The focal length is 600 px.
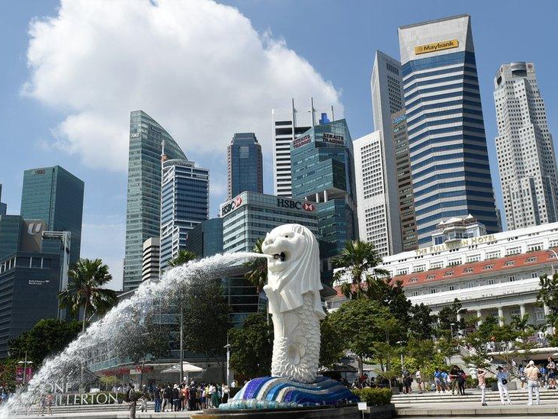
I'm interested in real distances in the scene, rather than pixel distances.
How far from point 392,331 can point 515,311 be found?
98.2 ft

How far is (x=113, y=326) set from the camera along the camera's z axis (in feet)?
118

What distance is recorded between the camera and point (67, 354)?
3083 centimetres

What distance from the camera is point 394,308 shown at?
55.5m

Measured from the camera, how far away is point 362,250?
54.9m

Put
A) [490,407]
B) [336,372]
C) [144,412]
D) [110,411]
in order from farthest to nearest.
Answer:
[336,372] → [110,411] → [144,412] → [490,407]

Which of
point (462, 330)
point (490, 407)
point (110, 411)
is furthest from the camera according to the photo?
point (462, 330)

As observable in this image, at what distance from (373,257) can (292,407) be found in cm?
3605

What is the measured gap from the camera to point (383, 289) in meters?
56.0

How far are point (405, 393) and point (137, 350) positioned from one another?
2838cm

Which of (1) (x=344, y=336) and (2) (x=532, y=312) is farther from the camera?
(2) (x=532, y=312)

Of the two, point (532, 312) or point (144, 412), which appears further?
point (532, 312)

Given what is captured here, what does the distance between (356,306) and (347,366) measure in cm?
606

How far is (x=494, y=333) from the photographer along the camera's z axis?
125ft

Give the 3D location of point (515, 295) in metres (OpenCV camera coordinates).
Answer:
(28.31, 10.32, 71.43)

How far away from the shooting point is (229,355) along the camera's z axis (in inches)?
2156

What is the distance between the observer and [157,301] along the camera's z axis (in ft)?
164

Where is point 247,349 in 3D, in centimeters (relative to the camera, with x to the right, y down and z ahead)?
(-268, 1192, 5127)

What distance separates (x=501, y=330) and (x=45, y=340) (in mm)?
53426

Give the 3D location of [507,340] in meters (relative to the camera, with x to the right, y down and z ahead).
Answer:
(14.66, 8.43, 38.36)

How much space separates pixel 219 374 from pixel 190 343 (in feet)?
40.5

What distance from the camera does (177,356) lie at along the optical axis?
7572cm

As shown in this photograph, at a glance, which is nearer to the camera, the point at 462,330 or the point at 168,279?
the point at 168,279
